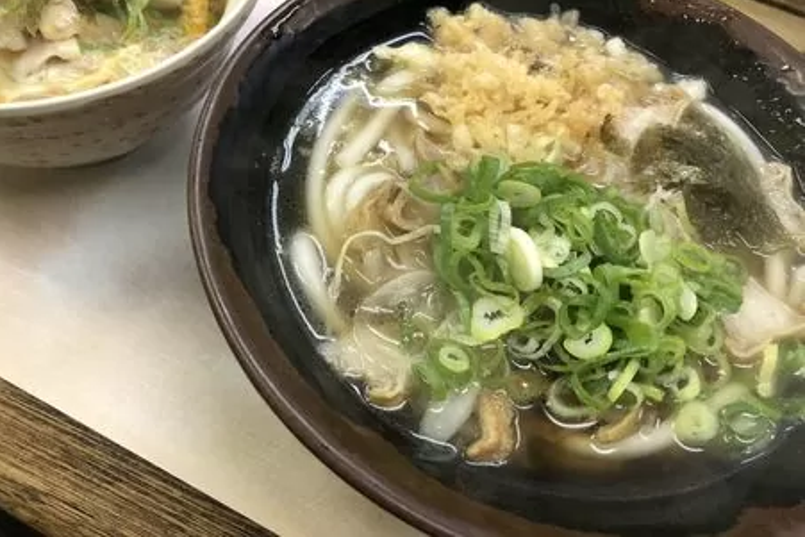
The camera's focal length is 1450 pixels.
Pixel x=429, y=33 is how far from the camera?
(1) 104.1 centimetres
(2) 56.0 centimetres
(2)
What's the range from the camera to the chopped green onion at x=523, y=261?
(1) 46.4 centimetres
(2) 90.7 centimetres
(1)
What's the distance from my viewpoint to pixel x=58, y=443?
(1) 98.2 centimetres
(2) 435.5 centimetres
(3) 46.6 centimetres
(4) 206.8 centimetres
(3)
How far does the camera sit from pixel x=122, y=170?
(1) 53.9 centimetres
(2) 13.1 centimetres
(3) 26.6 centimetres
(1)
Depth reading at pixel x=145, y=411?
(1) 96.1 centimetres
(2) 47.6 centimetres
(2)
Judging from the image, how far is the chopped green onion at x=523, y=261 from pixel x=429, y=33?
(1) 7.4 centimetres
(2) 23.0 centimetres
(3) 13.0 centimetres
(3)
